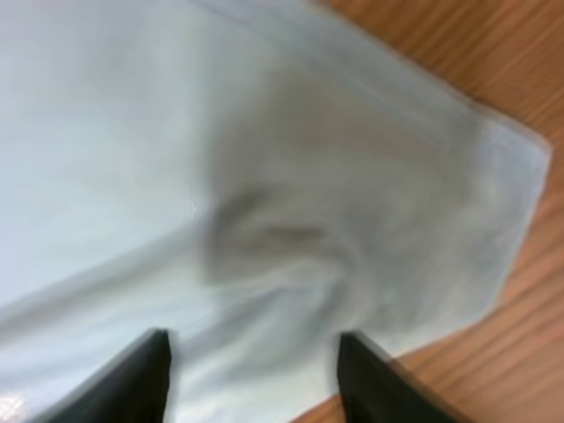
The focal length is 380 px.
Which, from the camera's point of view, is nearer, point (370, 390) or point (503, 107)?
point (370, 390)

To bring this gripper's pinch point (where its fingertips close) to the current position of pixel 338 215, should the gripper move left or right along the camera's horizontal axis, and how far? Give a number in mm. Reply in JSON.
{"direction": "right", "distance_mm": 29}

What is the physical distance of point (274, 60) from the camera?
12.4cm

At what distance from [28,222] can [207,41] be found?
0.104 meters

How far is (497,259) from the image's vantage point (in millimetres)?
156

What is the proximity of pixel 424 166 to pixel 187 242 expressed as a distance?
94 mm

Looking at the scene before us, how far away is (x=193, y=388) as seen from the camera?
0.187 metres

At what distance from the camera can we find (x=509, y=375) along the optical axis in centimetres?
18.2

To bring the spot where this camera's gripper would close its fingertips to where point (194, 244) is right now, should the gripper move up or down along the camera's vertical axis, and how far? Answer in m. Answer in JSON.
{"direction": "up", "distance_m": 0.021}

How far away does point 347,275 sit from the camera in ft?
0.522

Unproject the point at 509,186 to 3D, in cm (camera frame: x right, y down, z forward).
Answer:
(8.1, -0.9, 14.3)

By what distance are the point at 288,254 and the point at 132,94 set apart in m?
0.084

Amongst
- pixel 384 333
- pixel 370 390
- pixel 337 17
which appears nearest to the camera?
pixel 370 390

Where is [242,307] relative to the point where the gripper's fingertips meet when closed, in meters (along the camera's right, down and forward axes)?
(-0.010, 0.007, 0.071)

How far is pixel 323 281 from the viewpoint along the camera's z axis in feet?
0.526

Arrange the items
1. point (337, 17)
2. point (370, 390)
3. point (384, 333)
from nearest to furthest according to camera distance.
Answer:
point (370, 390) < point (337, 17) < point (384, 333)

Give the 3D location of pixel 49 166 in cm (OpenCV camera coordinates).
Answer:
(-8.9, -1.7, 13.9)

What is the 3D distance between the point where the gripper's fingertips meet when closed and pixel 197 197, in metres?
0.068

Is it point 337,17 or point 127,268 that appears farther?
point 127,268

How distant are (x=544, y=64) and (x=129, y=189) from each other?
0.147 m

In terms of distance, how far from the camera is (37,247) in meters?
0.153

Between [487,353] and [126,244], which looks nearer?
[126,244]

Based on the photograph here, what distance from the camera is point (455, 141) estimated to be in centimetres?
13.6

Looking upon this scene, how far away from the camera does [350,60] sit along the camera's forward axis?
0.408 ft

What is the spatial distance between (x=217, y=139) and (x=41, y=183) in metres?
0.073

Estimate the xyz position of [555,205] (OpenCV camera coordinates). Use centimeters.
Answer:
(10.0, -0.2, 14.6)

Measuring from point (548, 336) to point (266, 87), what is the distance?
0.159 meters
